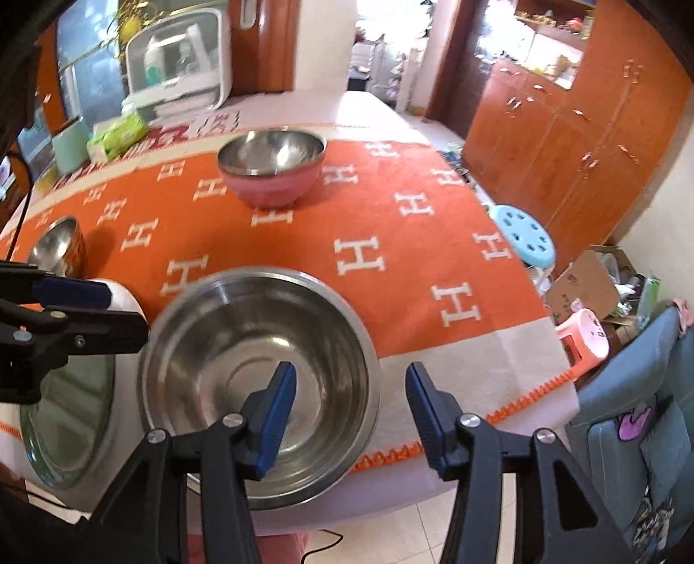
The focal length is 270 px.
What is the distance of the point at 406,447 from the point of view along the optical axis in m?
0.163

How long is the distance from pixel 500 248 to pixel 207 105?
27.38 inches

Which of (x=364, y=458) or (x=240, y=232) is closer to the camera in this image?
(x=364, y=458)

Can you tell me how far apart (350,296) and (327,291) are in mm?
61

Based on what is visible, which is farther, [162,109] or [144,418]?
[162,109]

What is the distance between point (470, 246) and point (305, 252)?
0.191m

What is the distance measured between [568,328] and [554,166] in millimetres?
980

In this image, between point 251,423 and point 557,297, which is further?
point 557,297

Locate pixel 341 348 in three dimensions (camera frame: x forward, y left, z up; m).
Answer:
(0.169, 0.003, -0.042)

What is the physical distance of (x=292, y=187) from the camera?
255 mm

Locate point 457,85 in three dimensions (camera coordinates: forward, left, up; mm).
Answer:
(2320, -1256, 2305)

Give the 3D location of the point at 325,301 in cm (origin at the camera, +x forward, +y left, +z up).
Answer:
(17.4, 1.4, -1.3)

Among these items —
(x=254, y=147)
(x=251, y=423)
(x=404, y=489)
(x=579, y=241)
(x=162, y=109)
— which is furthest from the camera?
(x=579, y=241)

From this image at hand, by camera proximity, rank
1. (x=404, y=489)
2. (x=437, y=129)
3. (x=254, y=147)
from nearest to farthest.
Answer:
(x=404, y=489) → (x=254, y=147) → (x=437, y=129)

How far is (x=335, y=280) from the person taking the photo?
0.244m

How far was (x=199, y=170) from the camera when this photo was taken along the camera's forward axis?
33.9cm

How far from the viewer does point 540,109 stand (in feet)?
3.615

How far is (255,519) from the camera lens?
0.123 metres

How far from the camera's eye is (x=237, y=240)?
0.261m

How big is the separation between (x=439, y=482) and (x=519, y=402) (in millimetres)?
102

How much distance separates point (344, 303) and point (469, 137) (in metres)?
2.295

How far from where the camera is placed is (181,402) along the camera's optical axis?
0.477 feet

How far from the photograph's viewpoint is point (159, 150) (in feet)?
1.265
